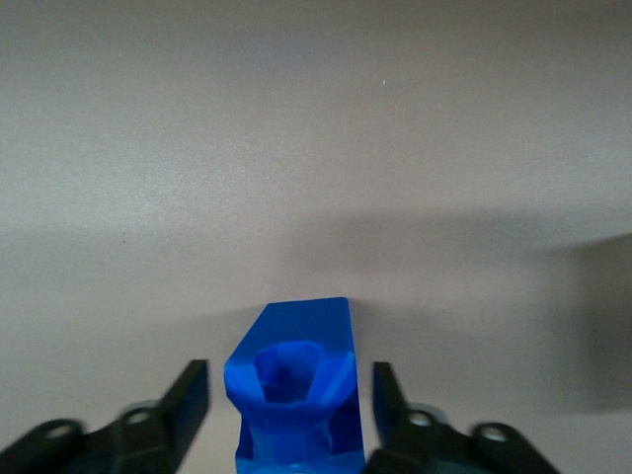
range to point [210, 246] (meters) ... 0.209
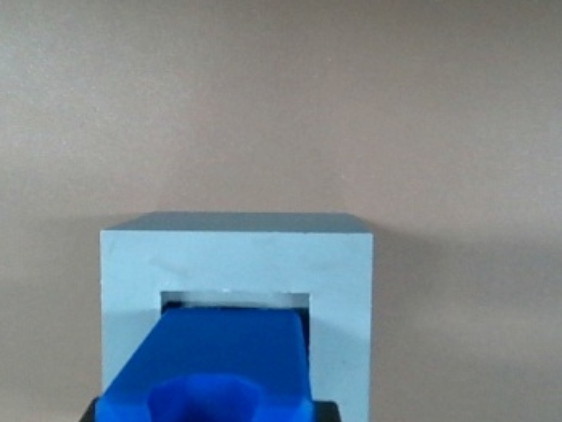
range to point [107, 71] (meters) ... 0.281
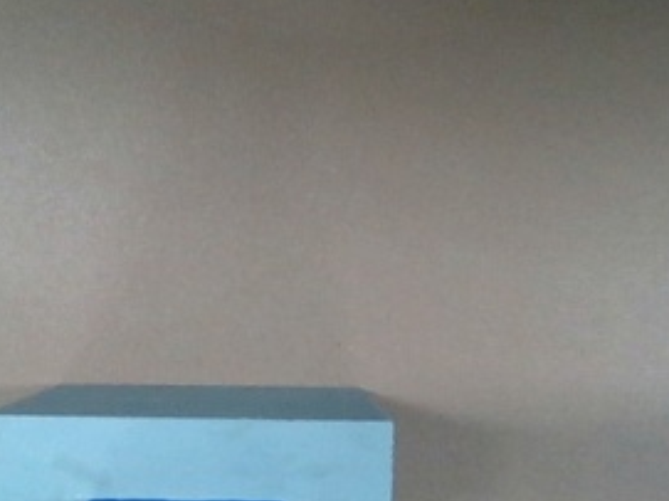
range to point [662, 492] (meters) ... 0.292
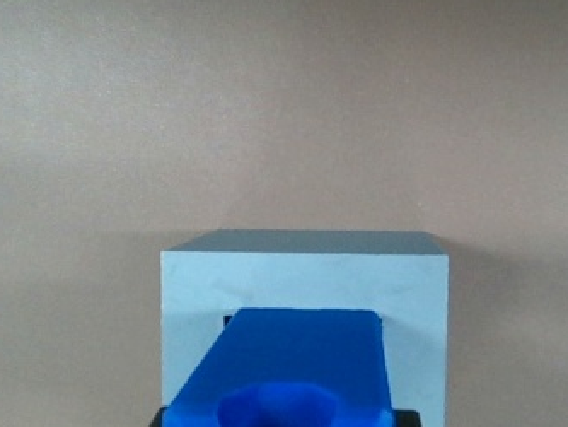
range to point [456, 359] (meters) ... 0.282
